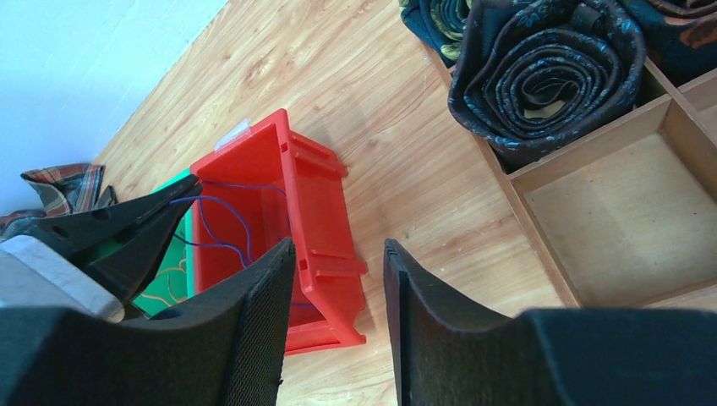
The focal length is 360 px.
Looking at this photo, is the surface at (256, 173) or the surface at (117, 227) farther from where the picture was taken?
surface at (256, 173)

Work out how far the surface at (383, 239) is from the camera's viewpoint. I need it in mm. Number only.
298

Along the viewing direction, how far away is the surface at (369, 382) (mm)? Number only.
282

